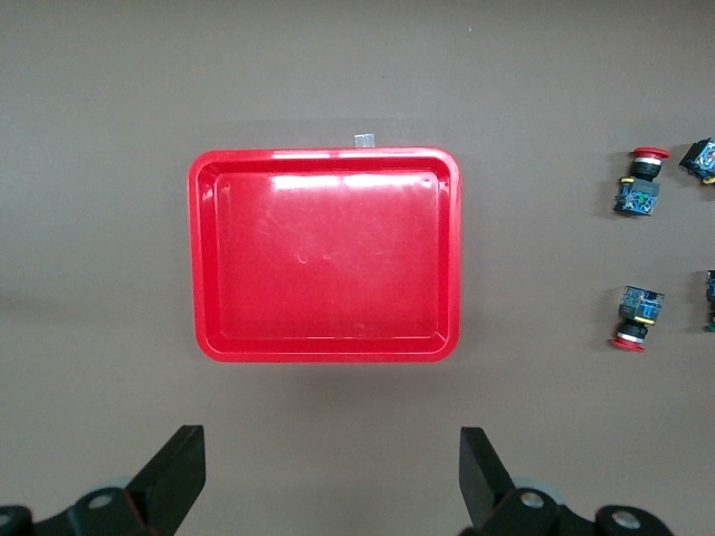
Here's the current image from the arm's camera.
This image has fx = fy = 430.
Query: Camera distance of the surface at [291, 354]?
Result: approx. 0.549 m
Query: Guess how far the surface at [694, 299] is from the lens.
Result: approx. 0.554 m
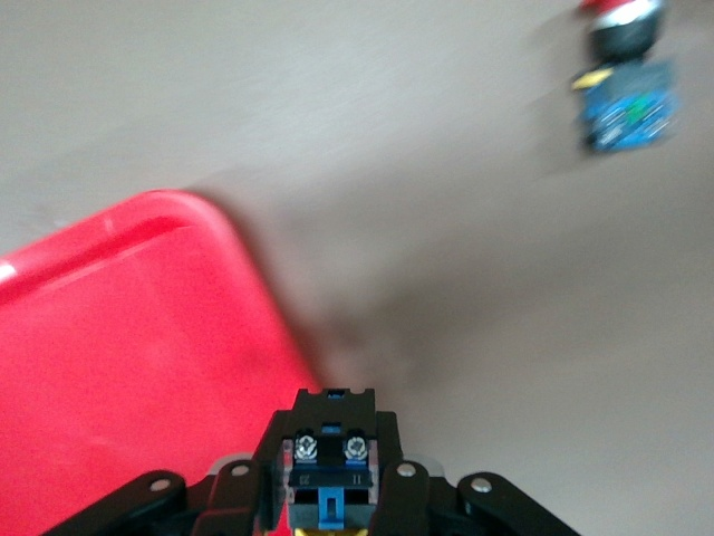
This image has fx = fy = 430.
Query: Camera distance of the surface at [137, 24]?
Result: approx. 0.232 m
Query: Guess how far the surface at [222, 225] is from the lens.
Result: approx. 0.236 m
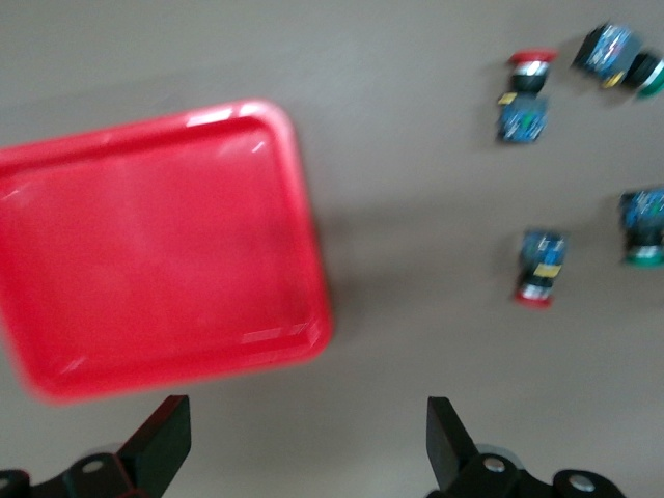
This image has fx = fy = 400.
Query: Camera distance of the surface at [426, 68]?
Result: approx. 0.386 m
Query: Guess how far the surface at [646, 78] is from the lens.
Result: approx. 0.367 m
